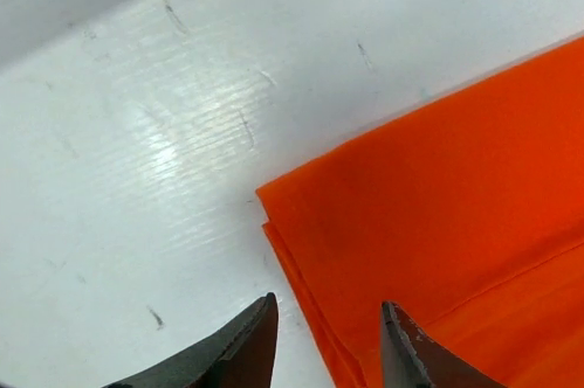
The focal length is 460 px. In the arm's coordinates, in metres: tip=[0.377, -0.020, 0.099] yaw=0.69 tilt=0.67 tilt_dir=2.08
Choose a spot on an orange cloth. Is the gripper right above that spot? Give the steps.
Orange cloth: pixel (536, 212)
Where the gripper would land: (313, 257)
Offset right in the image ≈ 0.117 m
Offset up in the image ≈ 0.020 m
Image right, in the arm's axes = (cos(yaw), sin(yaw)) = (cos(0.69), sin(0.69)) = (0.771, 0.637)
Image up, in the arm's axes = (-sin(yaw), cos(yaw)) = (-0.637, 0.771)
Move = offset right × image right + offset up × image up = 0.117 × (0.771, 0.637) + 0.020 × (-0.637, 0.771) = (0.077, 0.090) m
Target = tip + move = (0.377, -0.020) + (0.077, 0.090) = (0.454, 0.070) m
Length of the move = √(0.077² + 0.090²) = 0.118 m
Lined up (within 0.02 m)? 0.118 ≥ 0.02, so no
